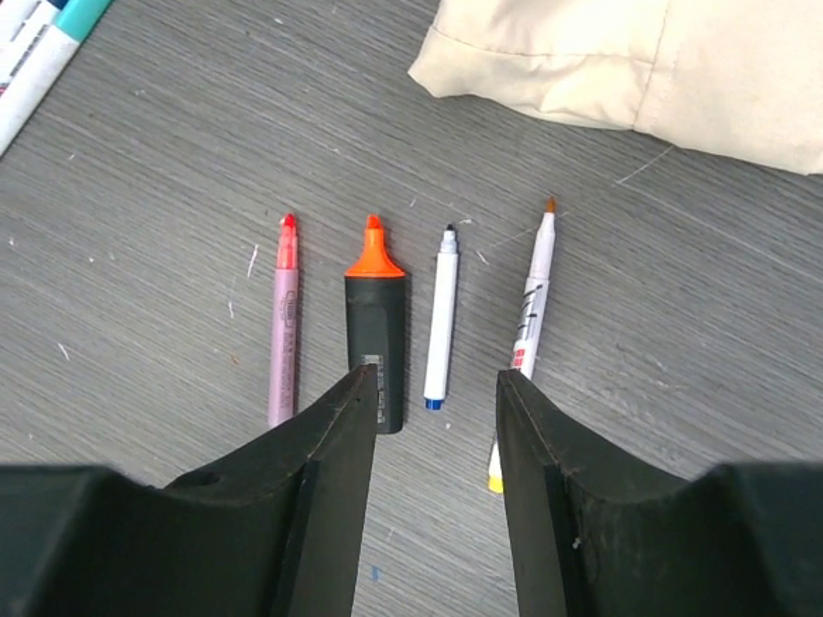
jaw tips to the white pen barrel at column 446, row 268 forward along the gripper's pointing direction (inches) = 4
